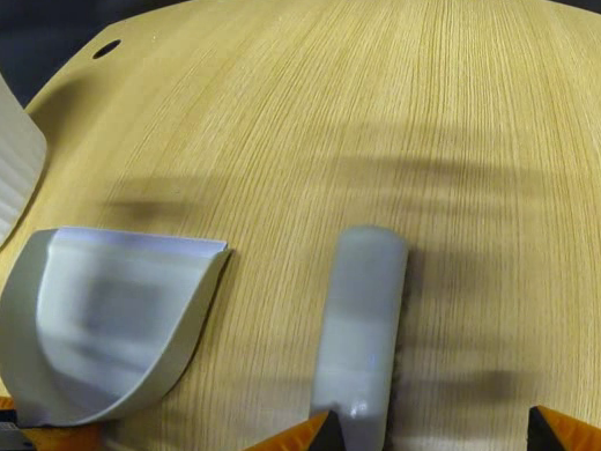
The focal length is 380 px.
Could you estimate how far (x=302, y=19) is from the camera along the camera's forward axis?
37.0 cm

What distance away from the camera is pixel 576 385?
140 mm

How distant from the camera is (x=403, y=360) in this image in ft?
0.57

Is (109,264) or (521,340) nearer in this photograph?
(521,340)

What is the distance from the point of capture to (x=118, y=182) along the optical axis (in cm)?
29.1

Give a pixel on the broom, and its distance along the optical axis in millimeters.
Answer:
(357, 345), 157 millimeters

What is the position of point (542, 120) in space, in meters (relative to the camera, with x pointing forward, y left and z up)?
(0.232, -0.179, 0.100)

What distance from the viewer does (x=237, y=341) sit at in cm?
20.1

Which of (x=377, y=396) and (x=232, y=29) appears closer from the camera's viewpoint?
(x=377, y=396)

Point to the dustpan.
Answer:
(103, 322)

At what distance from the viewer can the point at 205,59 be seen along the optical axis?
0.36m

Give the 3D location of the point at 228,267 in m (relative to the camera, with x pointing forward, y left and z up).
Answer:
(0.226, 0.046, -0.028)

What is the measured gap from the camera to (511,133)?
23.1 cm

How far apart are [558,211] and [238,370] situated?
8.89 inches

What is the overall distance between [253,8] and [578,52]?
0.40 m

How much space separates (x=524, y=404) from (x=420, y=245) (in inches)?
4.65

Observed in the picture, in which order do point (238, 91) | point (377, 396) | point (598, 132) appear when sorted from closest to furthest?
1. point (377, 396)
2. point (598, 132)
3. point (238, 91)

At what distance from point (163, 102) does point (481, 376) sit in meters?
0.37

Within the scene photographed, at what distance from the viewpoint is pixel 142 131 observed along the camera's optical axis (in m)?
0.32
